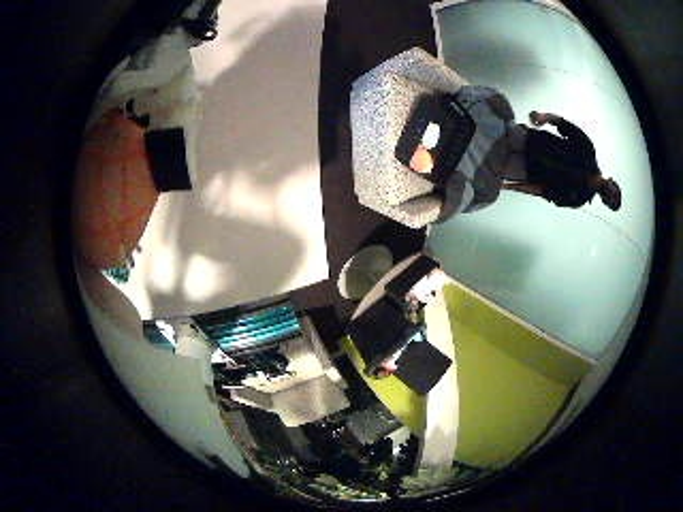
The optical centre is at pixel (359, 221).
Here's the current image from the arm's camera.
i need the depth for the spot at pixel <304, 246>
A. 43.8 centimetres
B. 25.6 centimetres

B. 25.6 centimetres

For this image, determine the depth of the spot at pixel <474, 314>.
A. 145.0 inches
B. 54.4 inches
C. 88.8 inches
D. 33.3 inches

B. 54.4 inches

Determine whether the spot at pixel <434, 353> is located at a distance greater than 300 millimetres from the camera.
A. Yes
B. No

A. Yes

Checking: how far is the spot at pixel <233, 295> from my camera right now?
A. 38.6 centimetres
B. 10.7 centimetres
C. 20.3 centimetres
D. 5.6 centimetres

C. 20.3 centimetres

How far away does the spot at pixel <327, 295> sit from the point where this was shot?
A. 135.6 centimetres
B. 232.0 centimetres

A. 135.6 centimetres

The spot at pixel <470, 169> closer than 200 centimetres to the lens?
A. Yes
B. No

A. Yes

